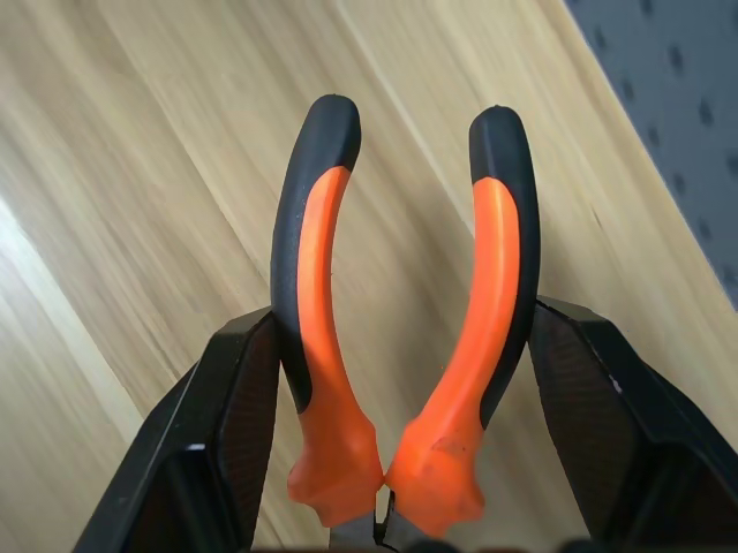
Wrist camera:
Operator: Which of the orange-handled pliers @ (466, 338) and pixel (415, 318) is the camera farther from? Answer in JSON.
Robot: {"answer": "pixel (415, 318)"}
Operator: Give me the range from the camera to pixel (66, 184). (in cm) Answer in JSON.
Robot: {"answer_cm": 15.6}
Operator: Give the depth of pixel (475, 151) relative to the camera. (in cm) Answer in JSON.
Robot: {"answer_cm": 9.7}
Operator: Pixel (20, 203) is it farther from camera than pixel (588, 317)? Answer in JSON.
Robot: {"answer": true}
